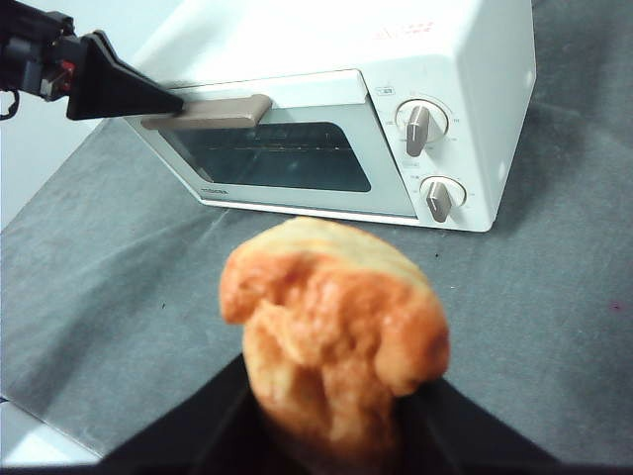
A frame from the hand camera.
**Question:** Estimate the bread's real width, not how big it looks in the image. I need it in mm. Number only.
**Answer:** 39

